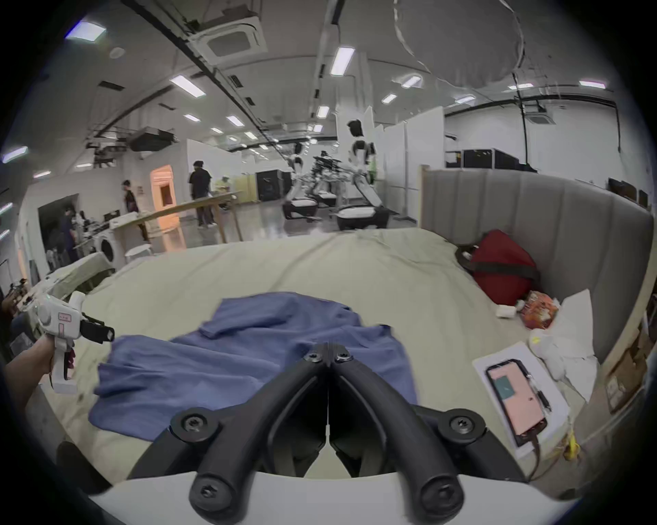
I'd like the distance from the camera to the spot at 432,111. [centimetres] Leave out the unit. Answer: 184.9
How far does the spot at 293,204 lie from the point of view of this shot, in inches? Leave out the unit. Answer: 142.1
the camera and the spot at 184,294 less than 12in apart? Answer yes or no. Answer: No
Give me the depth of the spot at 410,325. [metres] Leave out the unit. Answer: 0.373
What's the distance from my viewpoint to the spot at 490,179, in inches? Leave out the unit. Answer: 19.0
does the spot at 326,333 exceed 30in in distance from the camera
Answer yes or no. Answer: No
